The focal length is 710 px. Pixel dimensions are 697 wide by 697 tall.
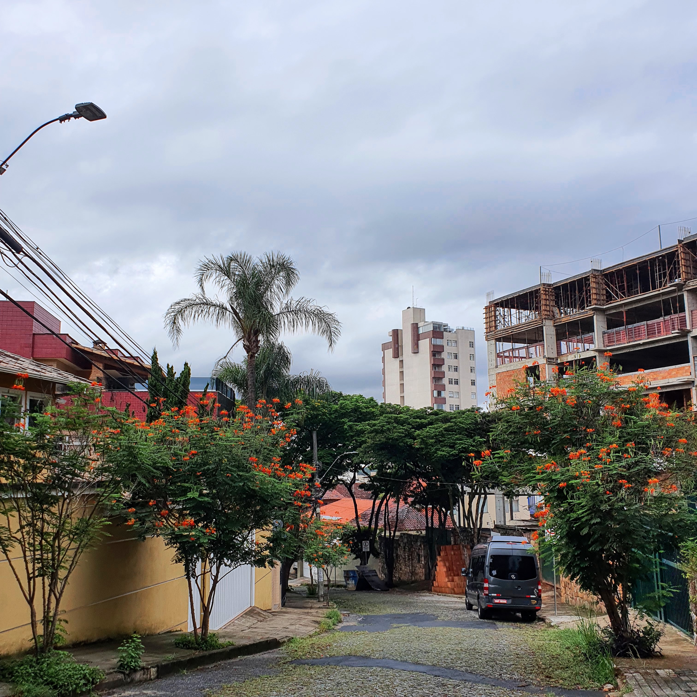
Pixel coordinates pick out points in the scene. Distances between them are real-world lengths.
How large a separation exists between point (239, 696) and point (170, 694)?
1078mm

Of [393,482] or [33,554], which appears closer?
[33,554]

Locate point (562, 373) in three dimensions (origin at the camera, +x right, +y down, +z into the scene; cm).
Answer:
(1333, 153, 4409)

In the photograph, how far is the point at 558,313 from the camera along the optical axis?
45.2 metres

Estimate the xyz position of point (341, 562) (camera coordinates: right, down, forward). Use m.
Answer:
(-0.27, 7.90, 26.16)

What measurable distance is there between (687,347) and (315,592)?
24074 mm

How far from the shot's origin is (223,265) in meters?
24.1

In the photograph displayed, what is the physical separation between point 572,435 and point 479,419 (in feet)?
76.4

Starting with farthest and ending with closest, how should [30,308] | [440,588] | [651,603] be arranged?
[440,588] → [30,308] → [651,603]

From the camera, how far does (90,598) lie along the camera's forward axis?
12.4 meters

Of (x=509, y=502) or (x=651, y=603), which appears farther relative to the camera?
(x=509, y=502)

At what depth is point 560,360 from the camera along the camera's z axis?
43812 millimetres

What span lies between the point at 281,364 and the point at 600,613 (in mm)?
13824

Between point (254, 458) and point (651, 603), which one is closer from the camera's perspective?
point (651, 603)

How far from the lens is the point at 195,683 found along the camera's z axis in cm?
1056

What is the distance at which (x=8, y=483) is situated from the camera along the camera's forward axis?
31.0ft

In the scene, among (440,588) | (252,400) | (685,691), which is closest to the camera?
(685,691)

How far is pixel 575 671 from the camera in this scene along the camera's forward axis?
1080 centimetres

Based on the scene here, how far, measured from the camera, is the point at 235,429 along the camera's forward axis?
1369cm

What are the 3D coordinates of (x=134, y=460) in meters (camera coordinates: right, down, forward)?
(-3.25, 1.70, 10.77)

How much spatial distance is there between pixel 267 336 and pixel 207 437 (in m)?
11.6

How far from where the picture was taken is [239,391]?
32156mm

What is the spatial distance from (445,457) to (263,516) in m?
21.2
